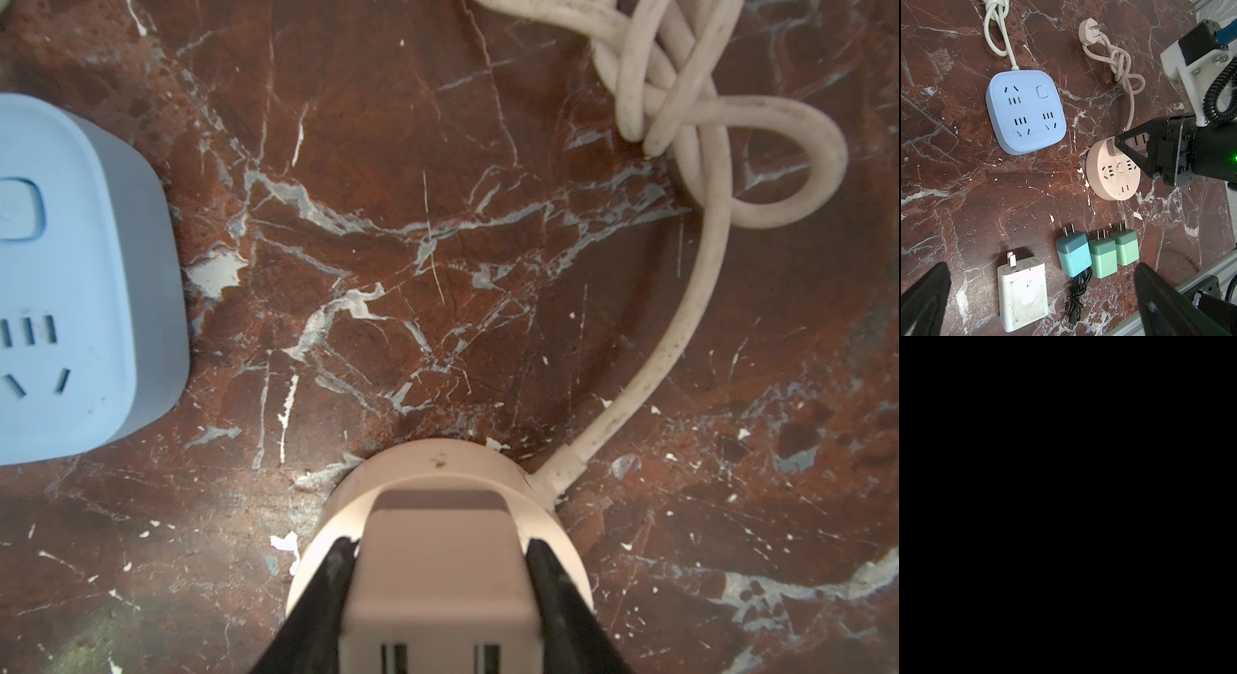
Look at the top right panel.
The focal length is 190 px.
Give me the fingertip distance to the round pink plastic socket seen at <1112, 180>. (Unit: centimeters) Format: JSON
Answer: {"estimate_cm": 23.8}
